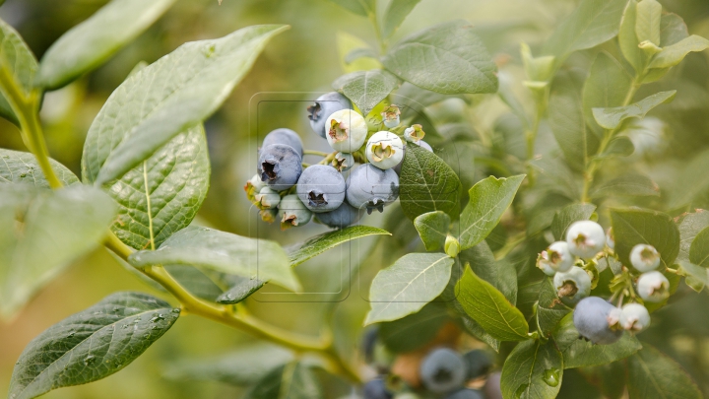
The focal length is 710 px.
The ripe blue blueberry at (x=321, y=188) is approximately 1.4 cm in width.
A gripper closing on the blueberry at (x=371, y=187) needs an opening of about 1.4 cm.
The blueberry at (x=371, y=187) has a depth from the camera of 19.9 cm.
